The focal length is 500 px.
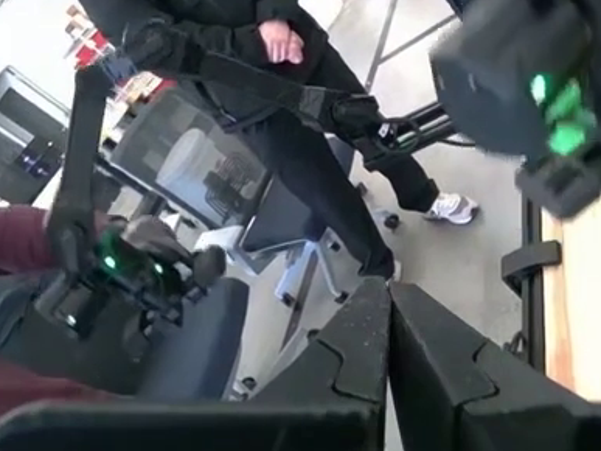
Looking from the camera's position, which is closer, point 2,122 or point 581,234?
point 581,234

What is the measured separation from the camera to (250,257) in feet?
6.53

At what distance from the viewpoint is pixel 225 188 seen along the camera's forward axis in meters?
2.20

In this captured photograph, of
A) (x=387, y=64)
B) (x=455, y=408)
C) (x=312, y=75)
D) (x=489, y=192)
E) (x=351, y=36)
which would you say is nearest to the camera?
(x=455, y=408)

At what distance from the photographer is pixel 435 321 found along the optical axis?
0.267 ft

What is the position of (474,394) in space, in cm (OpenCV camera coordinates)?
(2.1, 2.0, 5.9)

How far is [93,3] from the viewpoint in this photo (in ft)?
3.57

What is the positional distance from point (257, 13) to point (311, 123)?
51.5 centimetres

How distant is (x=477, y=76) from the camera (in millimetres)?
231

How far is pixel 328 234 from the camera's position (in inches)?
74.47

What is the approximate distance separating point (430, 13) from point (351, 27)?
930 mm

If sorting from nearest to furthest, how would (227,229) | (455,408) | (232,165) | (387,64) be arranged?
(455,408), (227,229), (232,165), (387,64)

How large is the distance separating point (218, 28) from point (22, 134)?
4415 mm

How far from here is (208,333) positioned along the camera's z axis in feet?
5.03

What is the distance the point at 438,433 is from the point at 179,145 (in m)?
2.46

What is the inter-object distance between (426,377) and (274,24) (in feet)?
3.81

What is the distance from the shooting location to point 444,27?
9.112 ft

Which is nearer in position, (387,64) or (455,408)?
(455,408)

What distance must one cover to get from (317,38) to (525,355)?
1019mm

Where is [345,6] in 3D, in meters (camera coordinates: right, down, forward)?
(0.395, -1.902, 4.318)

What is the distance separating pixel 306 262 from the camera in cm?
229.2

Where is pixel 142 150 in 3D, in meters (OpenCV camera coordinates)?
(-0.728, -0.350, 2.386)

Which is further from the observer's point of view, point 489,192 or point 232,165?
point 232,165
